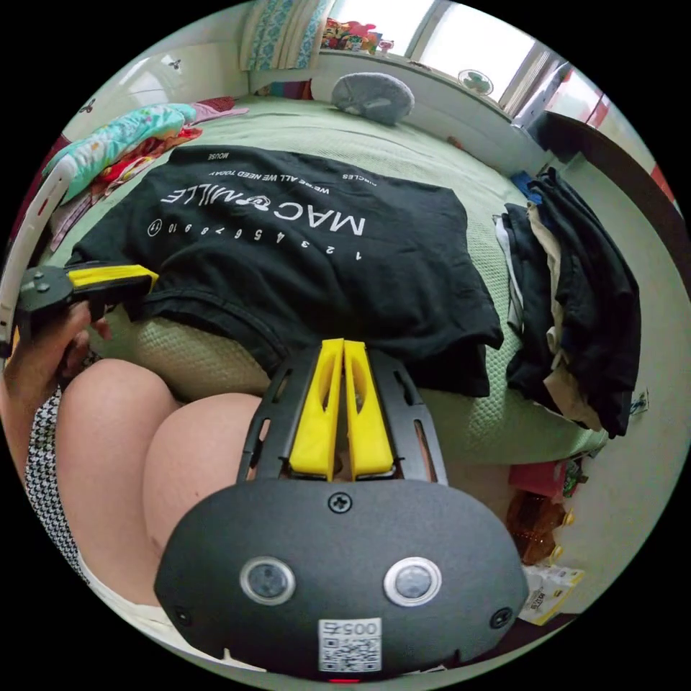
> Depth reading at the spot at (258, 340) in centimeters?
14.3 cm
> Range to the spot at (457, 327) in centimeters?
15.5 cm
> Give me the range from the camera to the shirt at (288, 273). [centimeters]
16.4 cm
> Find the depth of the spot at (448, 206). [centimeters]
23.3 cm
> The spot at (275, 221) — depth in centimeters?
18.0 cm
